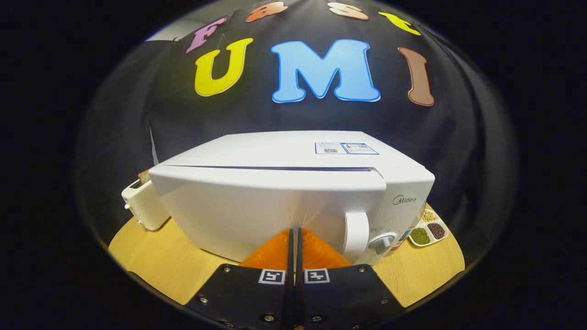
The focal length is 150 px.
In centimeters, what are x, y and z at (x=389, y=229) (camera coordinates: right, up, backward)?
(10.3, -7.6, -13.5)

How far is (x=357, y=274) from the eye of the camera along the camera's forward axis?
5.8cm

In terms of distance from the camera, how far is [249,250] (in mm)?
181

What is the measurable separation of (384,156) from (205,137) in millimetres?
646

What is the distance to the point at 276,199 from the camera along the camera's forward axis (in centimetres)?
11.8

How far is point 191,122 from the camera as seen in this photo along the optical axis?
51.4 cm

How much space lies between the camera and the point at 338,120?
43.2 cm

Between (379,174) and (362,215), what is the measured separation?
0.140ft

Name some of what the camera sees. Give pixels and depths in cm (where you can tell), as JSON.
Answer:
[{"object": "wooden table", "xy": [160, 261]}, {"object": "blue-edged sticker", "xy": [346, 148]}, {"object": "door handle", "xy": [357, 236], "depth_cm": 10.5}, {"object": "white box-shaped microwave", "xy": [275, 206], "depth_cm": 12.3}]

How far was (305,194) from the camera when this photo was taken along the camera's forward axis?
0.370 feet

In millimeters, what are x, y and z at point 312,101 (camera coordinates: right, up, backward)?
(47, 250, -420)

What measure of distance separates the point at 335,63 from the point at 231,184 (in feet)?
1.610

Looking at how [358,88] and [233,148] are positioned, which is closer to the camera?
[233,148]

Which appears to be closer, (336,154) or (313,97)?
(336,154)

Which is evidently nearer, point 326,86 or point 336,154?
point 336,154

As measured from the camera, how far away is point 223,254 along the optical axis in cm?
22.2

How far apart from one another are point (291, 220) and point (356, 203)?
0.060 m

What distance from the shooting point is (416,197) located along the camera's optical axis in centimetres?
11.1
